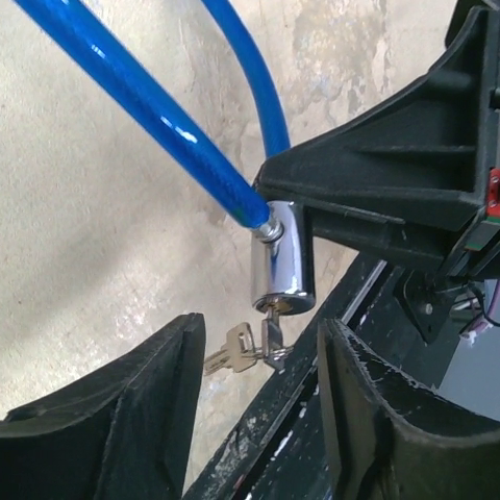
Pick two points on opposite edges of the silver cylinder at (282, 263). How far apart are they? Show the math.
Actual size: about 4.3 cm
Edge pixels: (281, 201), (284, 314)
Size in pixels = sqrt((284 - 281)^2 + (314 - 201)^2) = 113 px
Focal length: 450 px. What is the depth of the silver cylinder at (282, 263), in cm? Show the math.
Distance from the camera = focal length * actual size / size in pixels = 450 * 4.3 / 113 = 17.1 cm
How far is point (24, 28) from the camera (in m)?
0.200
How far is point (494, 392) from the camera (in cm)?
49.9
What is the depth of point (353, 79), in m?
0.367
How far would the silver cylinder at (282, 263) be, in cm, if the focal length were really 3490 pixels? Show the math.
Distance from the camera = focal length * actual size / size in pixels = 3490 * 4.3 / 113 = 132.8 cm
